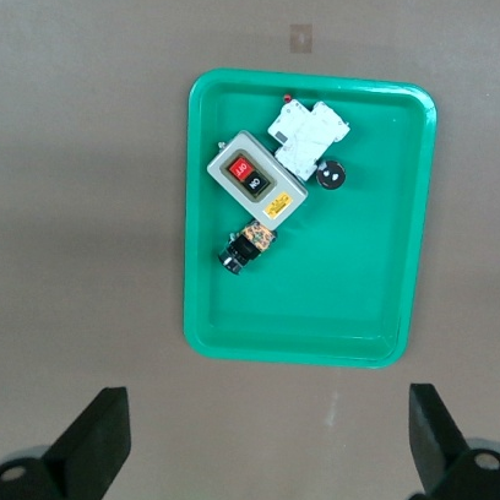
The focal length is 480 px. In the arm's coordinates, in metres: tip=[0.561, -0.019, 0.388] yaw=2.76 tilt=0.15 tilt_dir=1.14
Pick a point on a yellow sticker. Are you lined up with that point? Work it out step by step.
Yellow sticker: pixel (277, 206)
Spot straight below the gripper: (293, 195)
Gap right in the image ~ -0.018 m
Gap up in the image ~ -0.012 m
Image right, in the arm's axes = (cos(yaw), sin(yaw)) = (cos(2.76), sin(2.76)) = (-0.928, 0.372)
Image up, in the arm's axes = (-sin(yaw), cos(yaw)) = (-0.372, -0.928)
Move = gap right * image right + gap up * image up = -0.018 * (-0.928, 0.372) + (-0.012) * (-0.372, -0.928) = (0.021, 0.004) m
Target = tip + move = (0.561, -0.019) + (0.021, 0.004) = (0.582, -0.015) m
Length of the move = sqrt(0.021**2 + 0.004**2) = 0.021 m
Lined up (within 0.02 m)? 0.021 >= 0.02, so no
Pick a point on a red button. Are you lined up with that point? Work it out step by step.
Red button: pixel (242, 167)
Spot straight below the gripper: (293, 195)
Gap right in the image ~ -0.052 m
Gap up in the image ~ 0.031 m
Image right, in the arm's axes = (cos(yaw), sin(yaw)) = (cos(2.76), sin(2.76)) = (-0.928, 0.372)
Image up, in the arm's axes = (-sin(yaw), cos(yaw)) = (-0.372, -0.928)
Move = gap right * image right + gap up * image up = -0.052 * (-0.928, 0.372) + 0.031 * (-0.372, -0.928) = (0.037, -0.048) m
Target = tip + move = (0.561, -0.019) + (0.037, -0.048) = (0.598, -0.067) m
Length of the move = sqrt(0.037**2 + (-0.048)**2) = 0.061 m
Lined up (within 0.02 m)? 0.061 >= 0.02, so no
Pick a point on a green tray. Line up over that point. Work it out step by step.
Green tray: pixel (324, 298)
Spot straight below the gripper: (293, 195)
Gap right in the image ~ 0.032 m
Gap up in the image ~ -0.138 m
Image right, in the arm's axes = (cos(yaw), sin(yaw)) = (cos(2.76), sin(2.76)) = (-0.928, 0.372)
Image up, in the arm's axes = (-sin(yaw), cos(yaw)) = (-0.372, -0.928)
Move = gap right * image right + gap up * image up = 0.032 * (-0.928, 0.372) + (-0.138) * (-0.372, -0.928) = (0.022, 0.140) m
Target = tip + move = (0.561, -0.019) + (0.022, 0.140) = (0.583, 0.121) m
Length of the move = sqrt(0.022**2 + 0.140**2) = 0.142 m
Lined up already (within 0.02 m)? 0.142 >= 0.02, so no
